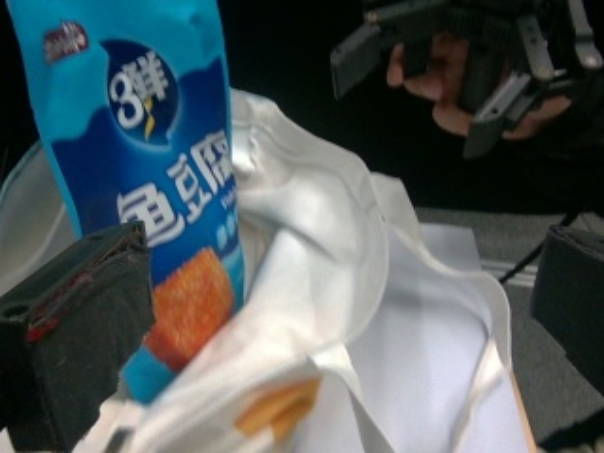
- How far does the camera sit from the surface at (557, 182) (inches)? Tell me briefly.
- The camera is 12.8 inches from the surface at (557, 182).
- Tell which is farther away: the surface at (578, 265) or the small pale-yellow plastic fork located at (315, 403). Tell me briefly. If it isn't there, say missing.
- missing
